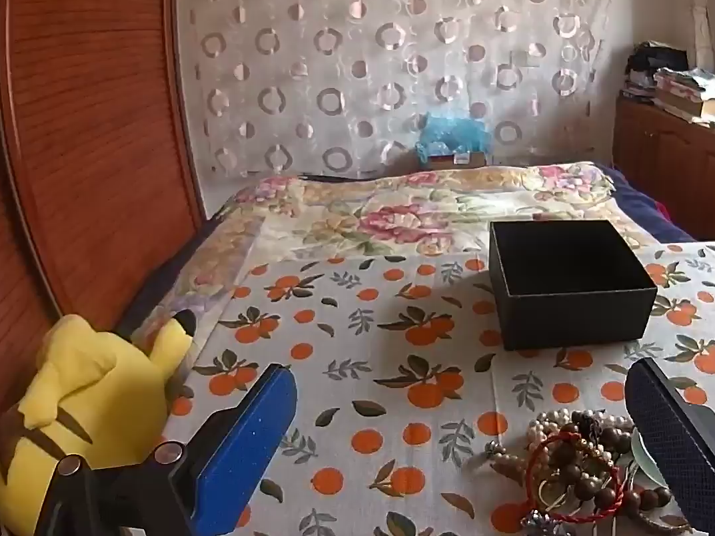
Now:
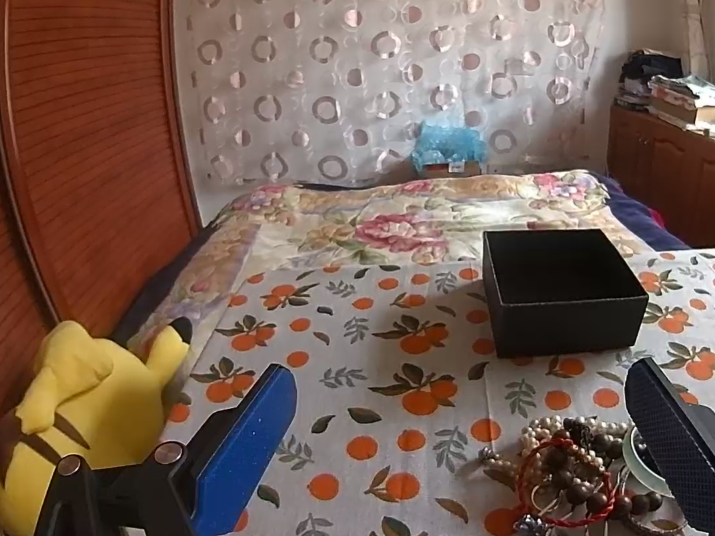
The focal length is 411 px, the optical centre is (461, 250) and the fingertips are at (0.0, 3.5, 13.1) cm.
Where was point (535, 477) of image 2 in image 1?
[543, 472]
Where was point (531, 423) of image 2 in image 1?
[538, 416]
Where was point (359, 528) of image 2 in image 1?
[363, 523]
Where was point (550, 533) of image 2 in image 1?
[558, 529]
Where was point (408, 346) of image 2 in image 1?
[413, 338]
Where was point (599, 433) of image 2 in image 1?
[607, 427]
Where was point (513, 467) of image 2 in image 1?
[520, 461]
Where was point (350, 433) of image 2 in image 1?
[354, 427]
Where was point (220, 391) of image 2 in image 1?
[223, 384]
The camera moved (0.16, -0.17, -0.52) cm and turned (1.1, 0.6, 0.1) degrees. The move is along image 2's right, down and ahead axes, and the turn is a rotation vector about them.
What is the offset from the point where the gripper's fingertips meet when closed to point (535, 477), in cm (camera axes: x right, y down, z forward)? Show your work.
In image 1: (543, 472)
Lens distortion: too large to triangulate
Depth ≈ 22.2 cm
Right of the camera ≈ 4.5 cm
Down from the camera ≈ 14.0 cm
From the fingertips = (right, down, depth) - fingertips = (4.5, 14.0, 22.2) - (0.0, 3.5, 13.1) = (4.5, 10.5, 9.1) cm
Would the fingertips close on that exact spot? no
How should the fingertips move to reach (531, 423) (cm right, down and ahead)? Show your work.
In image 1: (538, 416)
Lens distortion: small
Corrected for the turn = (538, 416) rotated by (-1.1, -0.6, -0.1) degrees = (534, 425)
Shift in x = 534 - 531 = 3 px, too small to triangulate
Depth ≈ 26.2 cm
Right of the camera ≈ 4.8 cm
Down from the camera ≈ 11.9 cm
From the fingertips = (right, down, depth) - fingertips = (4.8, 11.9, 26.2) - (0.0, 3.5, 13.1) = (4.8, 8.4, 13.1) cm
Would the fingertips close on that exact spot? no
